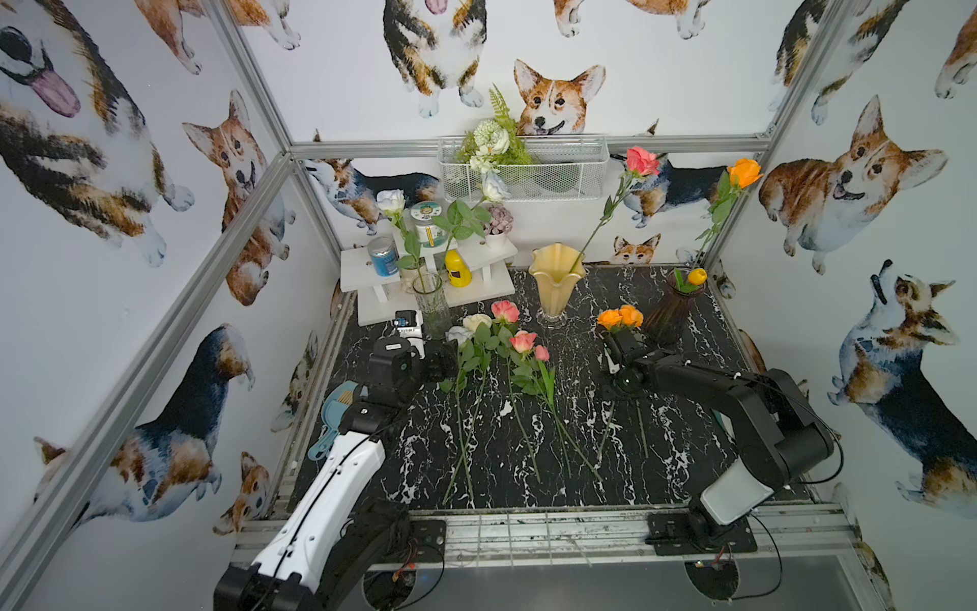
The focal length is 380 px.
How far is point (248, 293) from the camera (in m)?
0.798
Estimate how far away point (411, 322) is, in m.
0.689
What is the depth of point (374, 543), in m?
0.594
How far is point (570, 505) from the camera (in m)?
0.794
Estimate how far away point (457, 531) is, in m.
0.772
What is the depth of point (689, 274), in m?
0.814
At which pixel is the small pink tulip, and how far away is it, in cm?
(543, 354), 99.5 cm
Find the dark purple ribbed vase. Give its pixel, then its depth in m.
(688, 283), 0.814 m
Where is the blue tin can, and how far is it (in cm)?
(384, 250), 95.4 cm
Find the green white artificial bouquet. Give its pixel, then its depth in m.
(496, 144), 0.790 m
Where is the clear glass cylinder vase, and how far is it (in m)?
(431, 301), 0.989 m
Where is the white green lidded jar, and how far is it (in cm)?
(429, 234), 93.5 cm
